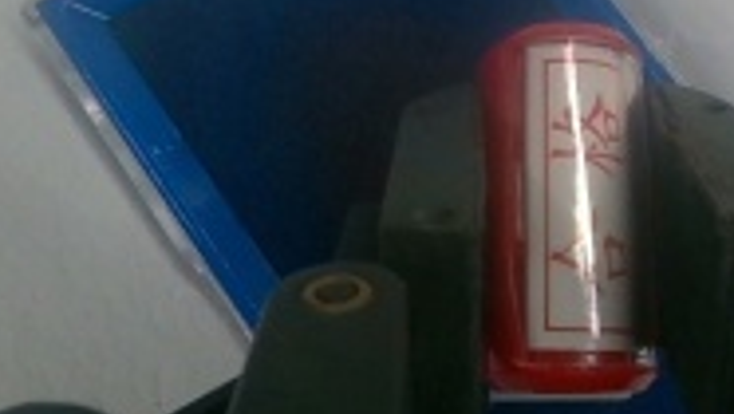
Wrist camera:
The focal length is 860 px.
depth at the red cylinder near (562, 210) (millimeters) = 95
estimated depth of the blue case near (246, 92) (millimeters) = 145
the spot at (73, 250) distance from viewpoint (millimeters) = 156
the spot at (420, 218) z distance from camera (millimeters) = 79
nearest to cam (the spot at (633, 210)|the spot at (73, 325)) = spot at (633, 210)
